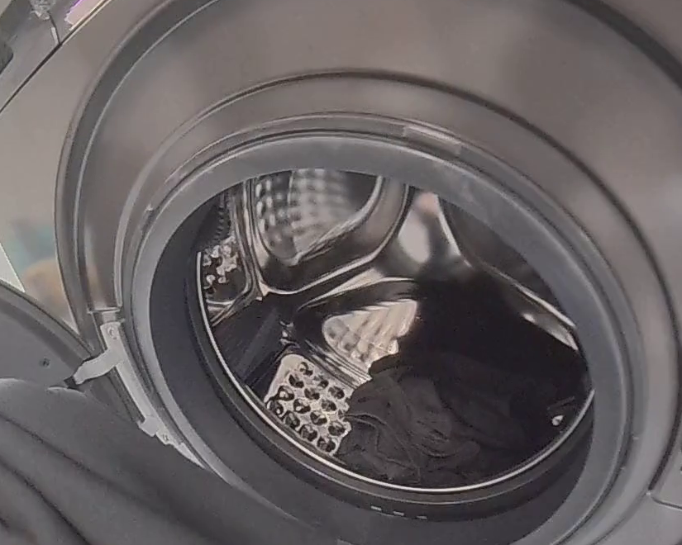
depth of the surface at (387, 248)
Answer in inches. That's 20.2 inches.
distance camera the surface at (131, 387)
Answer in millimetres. 334 millimetres, roughly.
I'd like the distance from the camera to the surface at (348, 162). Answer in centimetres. I'd estimate 18.4 centimetres.
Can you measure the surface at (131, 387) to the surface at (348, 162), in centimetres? Somewhere around 27.9 centimetres.
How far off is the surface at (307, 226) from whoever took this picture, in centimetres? Around 55.2 centimetres.
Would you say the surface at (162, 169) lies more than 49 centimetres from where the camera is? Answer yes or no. no
